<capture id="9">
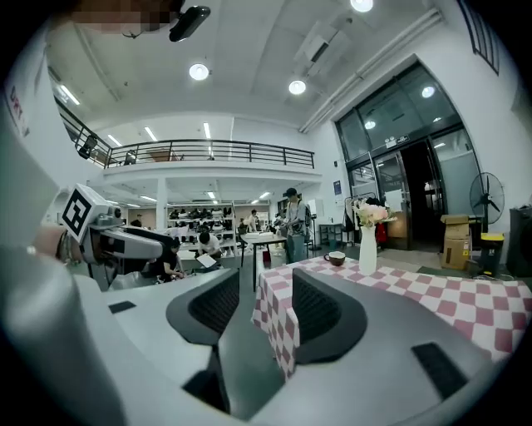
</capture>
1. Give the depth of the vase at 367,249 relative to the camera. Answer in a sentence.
The vase at 367,249 sits about 1.7ft away.
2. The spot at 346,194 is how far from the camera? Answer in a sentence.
That's 11.1ft.
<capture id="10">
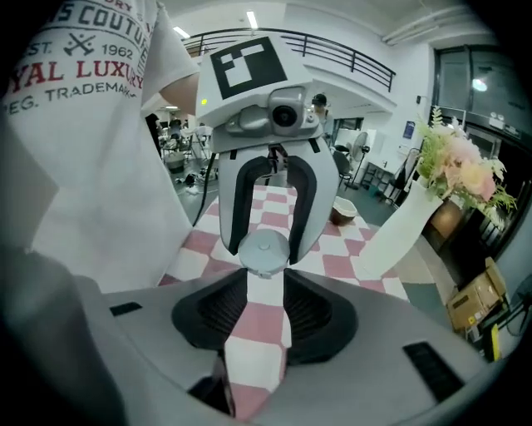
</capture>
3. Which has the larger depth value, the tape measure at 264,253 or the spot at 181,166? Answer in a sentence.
The spot at 181,166 lies farther out.
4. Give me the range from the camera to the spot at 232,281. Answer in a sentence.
The depth is 0.2ft.
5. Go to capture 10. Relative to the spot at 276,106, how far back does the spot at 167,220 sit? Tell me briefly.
Roughly 0.5ft farther from the camera.
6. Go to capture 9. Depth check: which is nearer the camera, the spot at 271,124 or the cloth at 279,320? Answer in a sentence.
It's the cloth at 279,320.
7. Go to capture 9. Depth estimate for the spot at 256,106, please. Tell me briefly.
Somewhere near 11.9ft.
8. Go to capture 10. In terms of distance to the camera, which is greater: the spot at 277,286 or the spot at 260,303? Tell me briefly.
The spot at 277,286, by depth.
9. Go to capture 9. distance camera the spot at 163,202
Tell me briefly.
About 9.2ft.
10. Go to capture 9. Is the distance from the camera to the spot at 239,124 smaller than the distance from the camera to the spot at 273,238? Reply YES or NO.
NO.
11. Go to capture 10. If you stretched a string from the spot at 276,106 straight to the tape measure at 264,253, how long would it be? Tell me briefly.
Straight line: 0.4ft.
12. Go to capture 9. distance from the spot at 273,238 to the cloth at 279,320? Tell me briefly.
Looks like 5.5ft.
